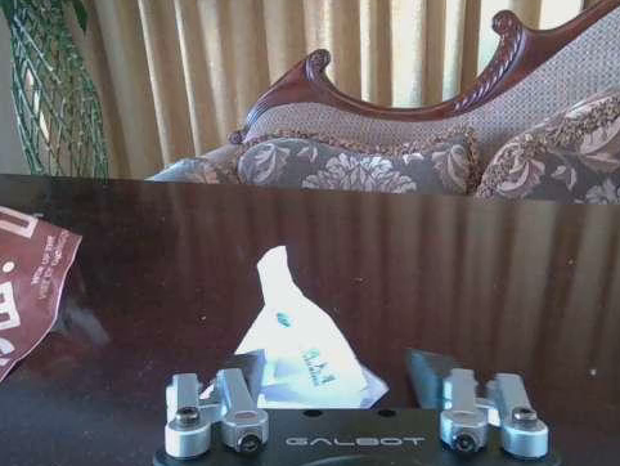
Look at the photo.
### What distance separates pixel (609,147) from the camera in feet? Number only.
3.8

### Depth of pixel (382,79) from the viewer in feet? Number only.
7.0

### How far from pixel (39,419) is pixel (382,79) in feet? Number only.
6.9

### More than 3 ft between the camera and pixel (214,246)? (Y/N)
N

